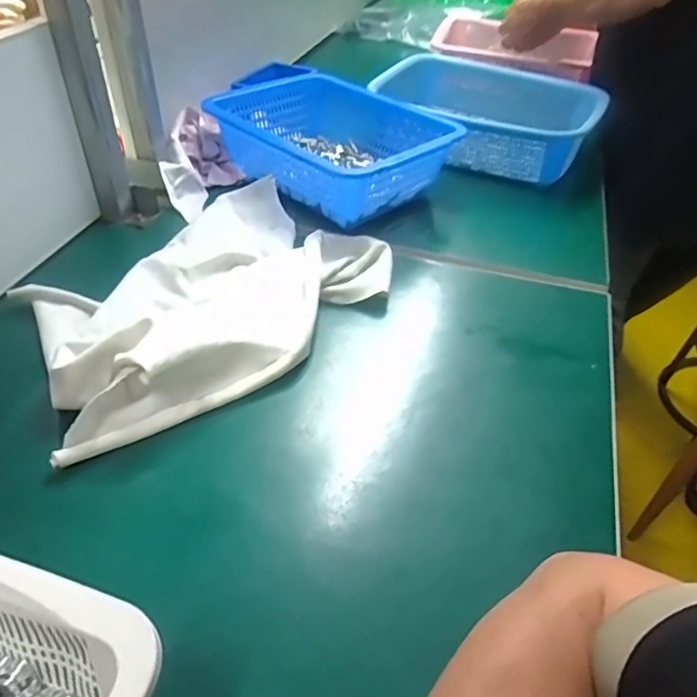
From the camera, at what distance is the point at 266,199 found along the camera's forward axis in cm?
73.4

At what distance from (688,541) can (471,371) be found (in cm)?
110.3

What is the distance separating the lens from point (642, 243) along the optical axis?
4.420ft

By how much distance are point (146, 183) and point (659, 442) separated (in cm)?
148.4

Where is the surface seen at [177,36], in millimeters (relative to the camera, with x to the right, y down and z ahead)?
(-312, -569, 1055)

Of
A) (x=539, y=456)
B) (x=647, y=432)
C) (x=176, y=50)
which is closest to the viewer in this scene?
(x=539, y=456)

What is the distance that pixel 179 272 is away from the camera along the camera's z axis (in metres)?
0.59

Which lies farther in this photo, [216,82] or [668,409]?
[668,409]

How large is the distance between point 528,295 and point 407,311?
0.449ft

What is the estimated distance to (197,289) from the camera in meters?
0.59

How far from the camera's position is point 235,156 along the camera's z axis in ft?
2.62

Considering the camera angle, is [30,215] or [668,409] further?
[668,409]

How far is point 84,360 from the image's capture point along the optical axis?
48.0 centimetres

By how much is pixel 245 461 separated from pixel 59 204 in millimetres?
394

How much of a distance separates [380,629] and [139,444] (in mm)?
242

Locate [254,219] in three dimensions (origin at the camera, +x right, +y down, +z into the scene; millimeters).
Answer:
(-114, -158, 705)

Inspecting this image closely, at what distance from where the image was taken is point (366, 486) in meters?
0.46

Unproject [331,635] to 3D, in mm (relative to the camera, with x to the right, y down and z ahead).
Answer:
(-11, 187, 377)

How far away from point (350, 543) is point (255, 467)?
0.11 meters

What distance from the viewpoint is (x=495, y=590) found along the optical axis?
40.6 centimetres

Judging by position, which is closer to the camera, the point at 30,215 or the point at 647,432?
the point at 30,215

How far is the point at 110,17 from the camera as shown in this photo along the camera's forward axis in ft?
2.12

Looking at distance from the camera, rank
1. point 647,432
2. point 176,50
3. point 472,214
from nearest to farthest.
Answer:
point 472,214, point 176,50, point 647,432
